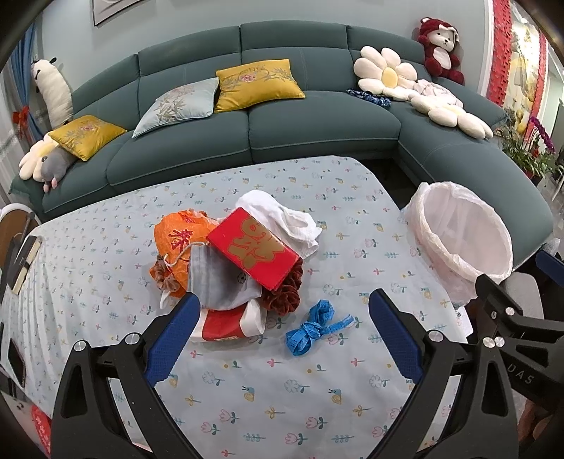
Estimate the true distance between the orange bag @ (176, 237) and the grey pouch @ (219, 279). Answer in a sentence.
Between the orange bag @ (176, 237) and the grey pouch @ (219, 279), the distance is 82 millimetres.
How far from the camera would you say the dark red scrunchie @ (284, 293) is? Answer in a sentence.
The dark red scrunchie @ (284, 293) lies at roughly 250 millimetres from the camera.
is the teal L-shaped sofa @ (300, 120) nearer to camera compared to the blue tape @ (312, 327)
No
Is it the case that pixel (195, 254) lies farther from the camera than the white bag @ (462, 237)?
No
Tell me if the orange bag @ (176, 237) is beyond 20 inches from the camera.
No
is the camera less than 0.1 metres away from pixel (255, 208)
No
